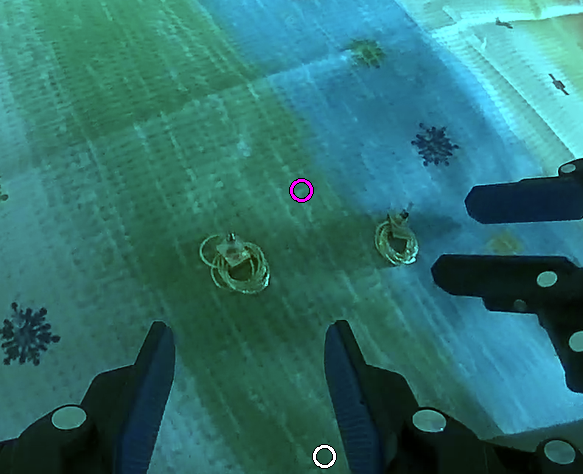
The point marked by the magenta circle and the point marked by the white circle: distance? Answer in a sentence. The distance separating the point marked by the magenta circle and the point marked by the white circle is roughly 103 millimeters.
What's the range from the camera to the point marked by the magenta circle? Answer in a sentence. The point marked by the magenta circle has a depth from the camera of 182 millimeters.
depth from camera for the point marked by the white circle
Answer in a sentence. The point marked by the white circle sits 145 millimeters from the camera.
